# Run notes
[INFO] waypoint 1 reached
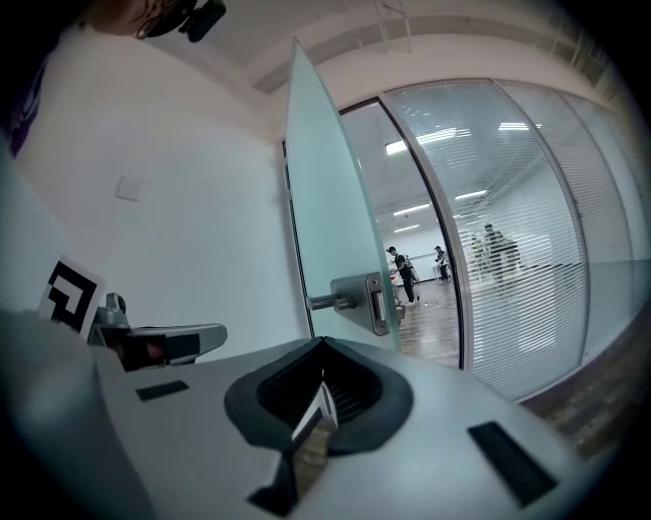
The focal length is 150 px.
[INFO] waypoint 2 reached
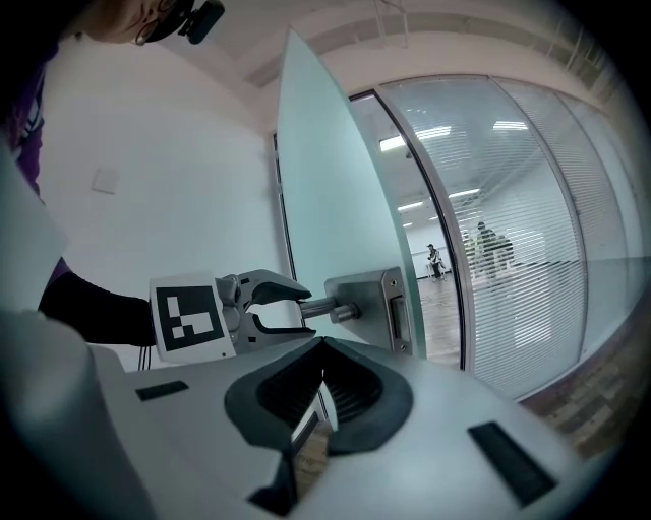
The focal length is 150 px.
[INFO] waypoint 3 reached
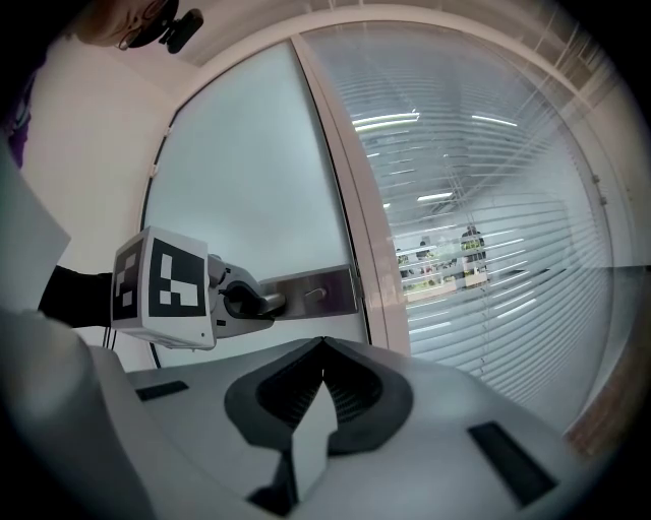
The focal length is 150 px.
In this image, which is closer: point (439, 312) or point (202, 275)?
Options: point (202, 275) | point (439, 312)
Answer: point (202, 275)
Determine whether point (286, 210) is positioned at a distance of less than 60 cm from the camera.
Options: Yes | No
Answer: Yes
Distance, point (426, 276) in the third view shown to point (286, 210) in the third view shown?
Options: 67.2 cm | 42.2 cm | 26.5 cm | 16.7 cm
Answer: 26.5 cm
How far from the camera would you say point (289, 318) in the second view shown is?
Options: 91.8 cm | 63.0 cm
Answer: 91.8 cm
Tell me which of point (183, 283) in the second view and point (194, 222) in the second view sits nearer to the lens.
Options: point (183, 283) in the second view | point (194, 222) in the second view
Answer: point (183, 283) in the second view
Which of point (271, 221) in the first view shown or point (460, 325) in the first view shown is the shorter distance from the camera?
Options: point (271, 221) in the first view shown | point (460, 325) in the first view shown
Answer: point (460, 325) in the first view shown
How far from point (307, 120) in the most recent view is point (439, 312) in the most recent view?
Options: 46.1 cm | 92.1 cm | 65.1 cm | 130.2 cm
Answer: 46.1 cm
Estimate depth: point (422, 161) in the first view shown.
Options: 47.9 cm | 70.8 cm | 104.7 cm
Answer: 70.8 cm
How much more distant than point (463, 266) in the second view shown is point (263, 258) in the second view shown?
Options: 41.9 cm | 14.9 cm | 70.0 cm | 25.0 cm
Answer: 25.0 cm
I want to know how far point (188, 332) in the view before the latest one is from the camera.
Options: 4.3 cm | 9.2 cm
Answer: 9.2 cm
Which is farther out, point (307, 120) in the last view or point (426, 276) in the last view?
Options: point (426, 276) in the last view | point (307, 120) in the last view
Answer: point (307, 120) in the last view
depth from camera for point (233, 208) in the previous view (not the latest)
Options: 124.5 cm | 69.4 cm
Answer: 69.4 cm
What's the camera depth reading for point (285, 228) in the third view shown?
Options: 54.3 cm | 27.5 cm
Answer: 27.5 cm
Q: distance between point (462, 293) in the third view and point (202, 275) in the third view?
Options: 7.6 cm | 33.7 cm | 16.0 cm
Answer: 33.7 cm
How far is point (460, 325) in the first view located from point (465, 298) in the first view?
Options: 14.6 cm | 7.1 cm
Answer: 14.6 cm
